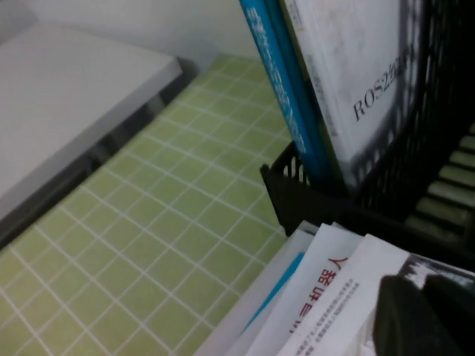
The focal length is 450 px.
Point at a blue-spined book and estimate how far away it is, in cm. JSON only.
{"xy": [264, 16], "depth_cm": 30.8}
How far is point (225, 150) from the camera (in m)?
0.612
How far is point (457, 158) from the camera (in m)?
0.471
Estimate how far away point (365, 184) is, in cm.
36.6
